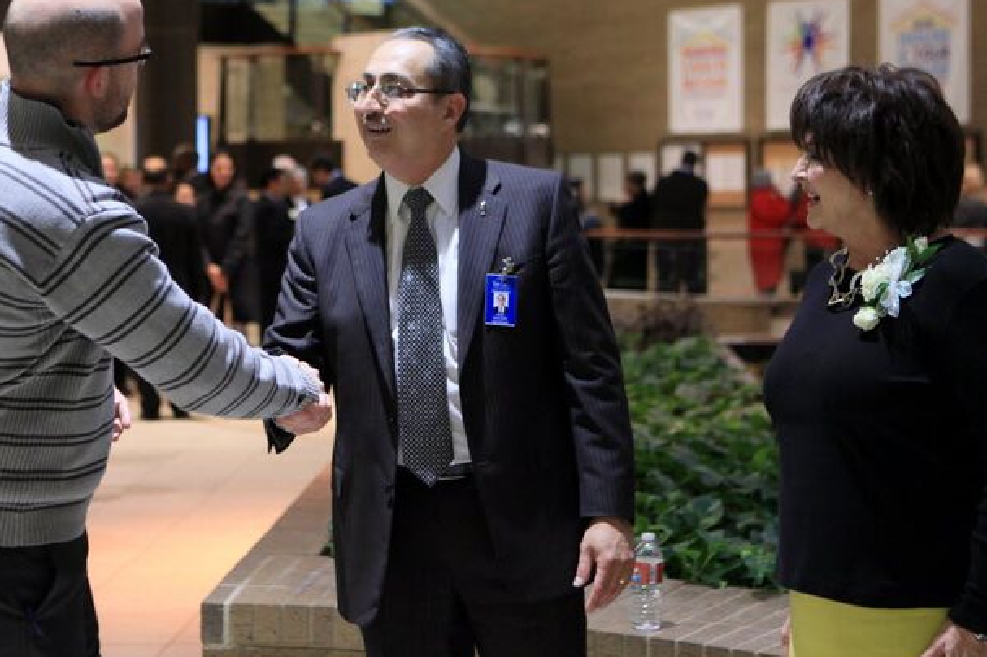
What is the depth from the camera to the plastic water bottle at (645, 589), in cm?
455.5
